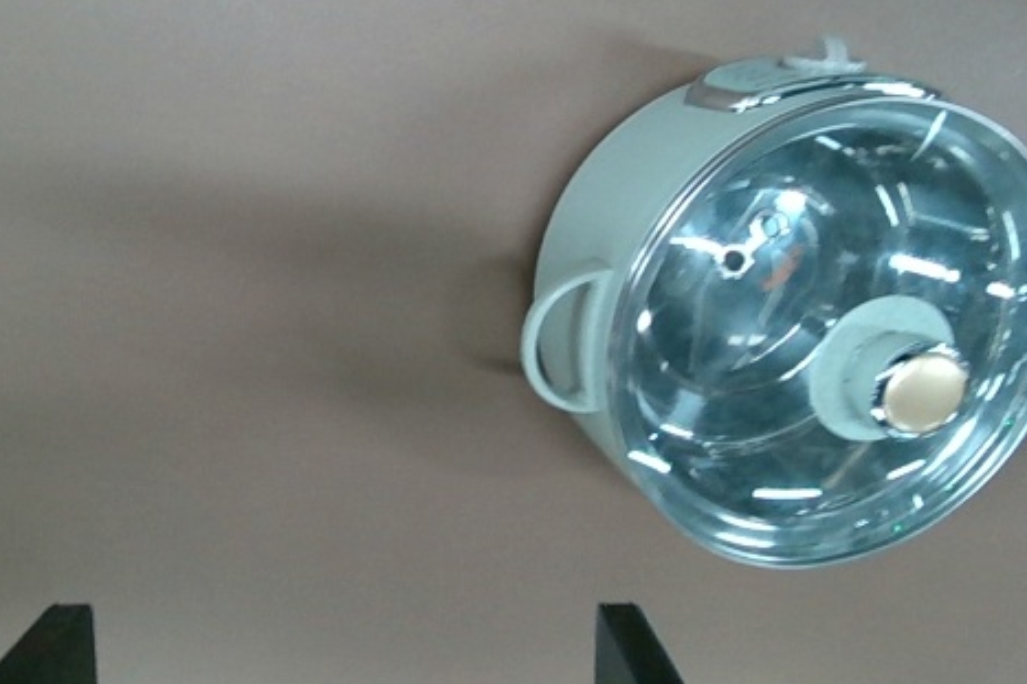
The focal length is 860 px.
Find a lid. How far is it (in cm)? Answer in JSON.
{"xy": [841, 322], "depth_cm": 36.7}
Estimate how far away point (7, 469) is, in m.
0.501
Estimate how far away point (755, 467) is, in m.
0.459
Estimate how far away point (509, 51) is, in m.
0.475
